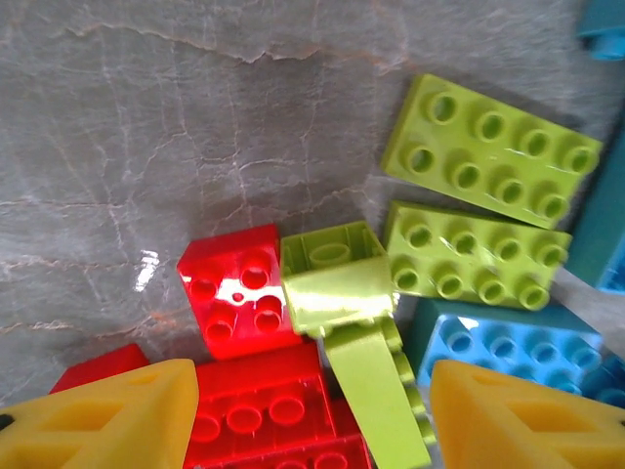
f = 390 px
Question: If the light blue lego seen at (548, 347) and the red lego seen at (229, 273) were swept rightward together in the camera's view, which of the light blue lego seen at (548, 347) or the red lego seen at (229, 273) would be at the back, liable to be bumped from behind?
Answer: The red lego

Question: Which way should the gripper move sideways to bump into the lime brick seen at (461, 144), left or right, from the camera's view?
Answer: Right

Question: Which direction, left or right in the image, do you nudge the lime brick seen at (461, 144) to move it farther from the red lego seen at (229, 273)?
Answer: Right

